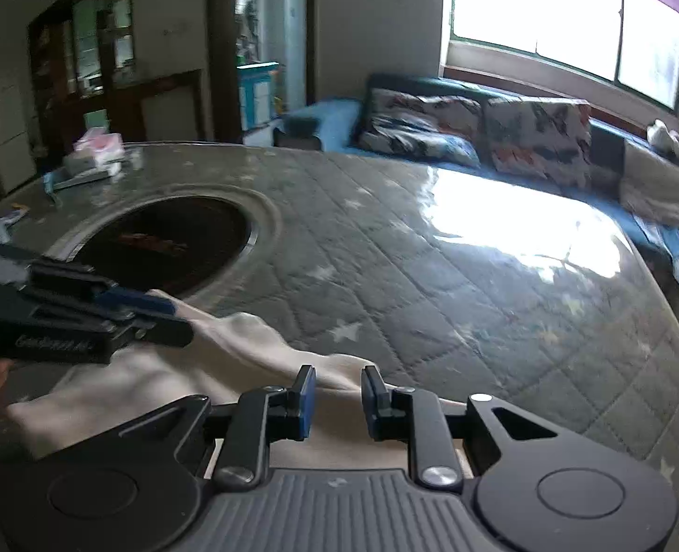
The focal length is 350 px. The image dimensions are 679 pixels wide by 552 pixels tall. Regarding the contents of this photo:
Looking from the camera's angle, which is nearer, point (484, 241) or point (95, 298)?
point (95, 298)

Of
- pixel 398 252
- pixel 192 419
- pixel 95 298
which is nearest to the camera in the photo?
pixel 192 419

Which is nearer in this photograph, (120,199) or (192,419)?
(192,419)

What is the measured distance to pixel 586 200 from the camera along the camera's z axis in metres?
1.37

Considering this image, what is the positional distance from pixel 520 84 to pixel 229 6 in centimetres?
213.6

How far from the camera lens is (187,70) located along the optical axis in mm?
2181

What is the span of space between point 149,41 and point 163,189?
276.9 centimetres

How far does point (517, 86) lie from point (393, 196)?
2118 millimetres

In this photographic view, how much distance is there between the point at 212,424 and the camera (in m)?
0.08

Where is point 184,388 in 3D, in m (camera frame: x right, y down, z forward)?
(-0.093, 0.067, 0.186)

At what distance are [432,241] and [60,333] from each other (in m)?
0.33

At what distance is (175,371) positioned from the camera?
19.9 cm

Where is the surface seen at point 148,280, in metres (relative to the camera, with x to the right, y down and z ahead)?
(-0.183, 0.003, 0.300)

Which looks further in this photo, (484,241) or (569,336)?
(484,241)

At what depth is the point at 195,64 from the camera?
7.032 ft

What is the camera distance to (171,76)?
205.7 cm

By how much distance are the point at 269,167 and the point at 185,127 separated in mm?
2425

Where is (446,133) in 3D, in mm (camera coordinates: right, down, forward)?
(557, -744, 1654)

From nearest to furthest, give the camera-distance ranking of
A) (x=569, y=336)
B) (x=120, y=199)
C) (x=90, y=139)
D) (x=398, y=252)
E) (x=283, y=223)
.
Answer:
1. (x=569, y=336)
2. (x=398, y=252)
3. (x=283, y=223)
4. (x=120, y=199)
5. (x=90, y=139)

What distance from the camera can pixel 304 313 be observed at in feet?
0.87

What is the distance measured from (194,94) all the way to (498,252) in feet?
8.82

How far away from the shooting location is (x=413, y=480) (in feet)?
0.17

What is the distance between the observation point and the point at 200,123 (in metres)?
2.41
